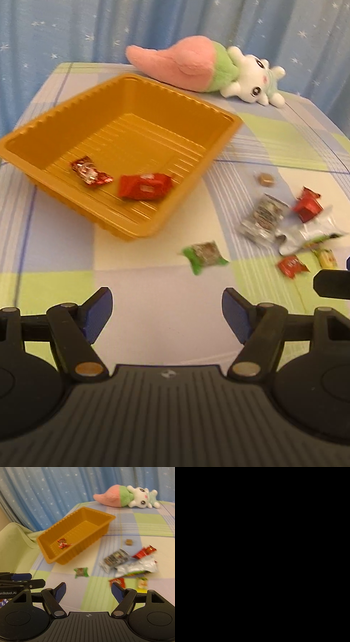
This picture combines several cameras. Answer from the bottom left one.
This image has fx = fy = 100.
camera to the orange tray seen at (56, 560) distance pls
Report lengths in centimeters. Answer in a sentence. It's roughly 27.0 cm from the lens.
How far from the camera would you say the surface at (19, 486) is? Report lengths in centimeters. Tell me briefly. Looks like 69.0 cm.
Answer this for the image: the surface at (19, 560) closer to the camera than the surface at (4, 545)? Write 1 for yes and 0 for no. 0
Quick one: depth of the surface at (60, 529)? Report lengths in centimeters. Answer in a sentence. It's 43.4 cm away.
Where along the depth axis is the surface at (12, 518), counting from the camera? Report lengths in centimeters. Tell me briefly. Approximately 101.0 cm.
Pick the farther one: the surface at (64, 493) or the surface at (76, 583). Answer in a sentence. The surface at (64, 493) is farther.
